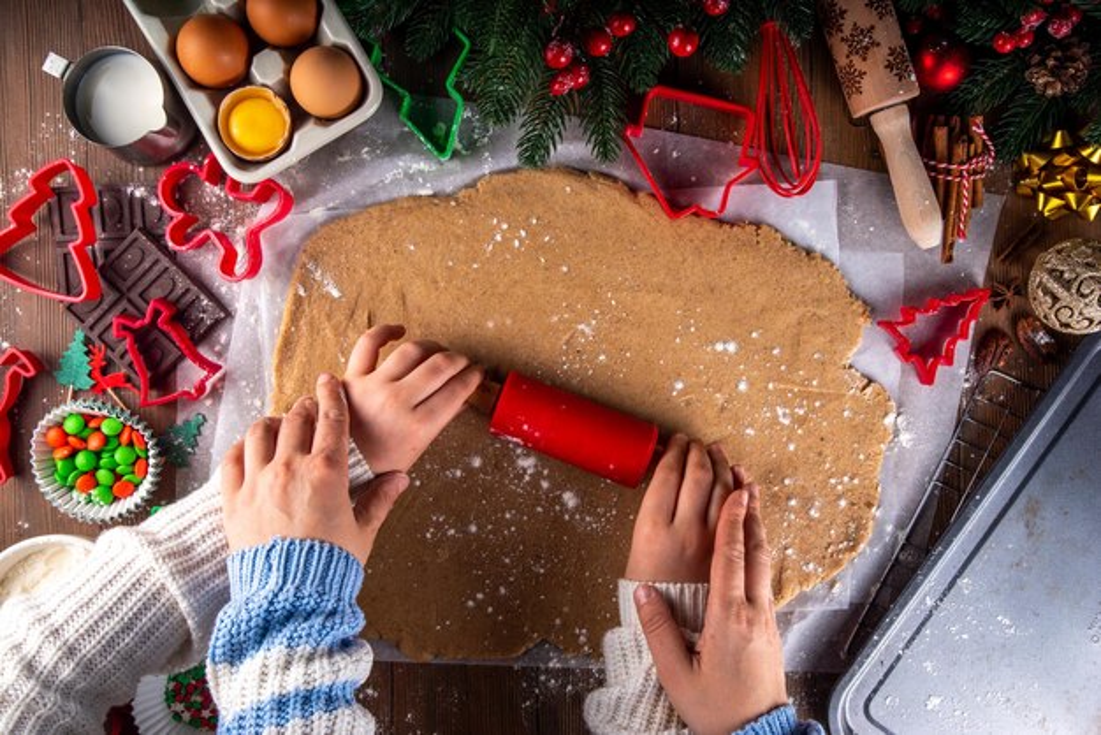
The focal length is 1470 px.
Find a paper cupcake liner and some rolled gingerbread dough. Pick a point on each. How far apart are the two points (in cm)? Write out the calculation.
Paper cupcake liner: pixel (67, 493), depth ≈ 80.9 cm
Rolled gingerbread dough: pixel (600, 345), depth ≈ 82.5 cm
Difference across the image ≈ 30.4 cm
Depth difference = 82.5 - 80.9 = 1.6 cm
Distance = √(difference across the image² + depth difference²) = √(30.4² + 1.6²) = 30.4 cm
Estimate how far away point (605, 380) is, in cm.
82.5
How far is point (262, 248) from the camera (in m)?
0.82
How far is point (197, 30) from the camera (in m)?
0.75
